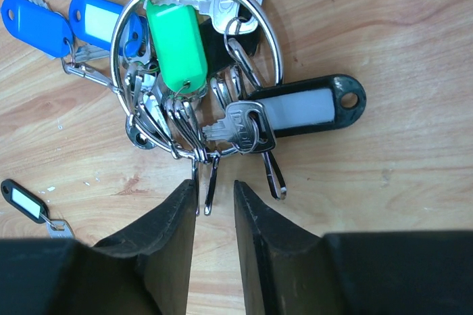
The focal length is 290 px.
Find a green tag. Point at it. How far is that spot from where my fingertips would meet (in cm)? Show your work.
Where the fingertips would meet: pixel (207, 186), depth ≈ 14.9 cm
Green tag: pixel (172, 20), depth ≈ 12.2 cm
Forward = object depth − fingertip depth = 12.2 − 14.9 = -2.7 cm
Right of the fingertips ≈ -1.4 cm
Down from the fingertips ≈ -7.3 cm
Total distance = √(forward² + right² + down²) = √((-2.7)² + (-1.4)² + (-7.3)²) = 7.9 cm
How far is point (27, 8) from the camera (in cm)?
15.2
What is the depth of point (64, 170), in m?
0.197
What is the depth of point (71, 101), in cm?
17.2
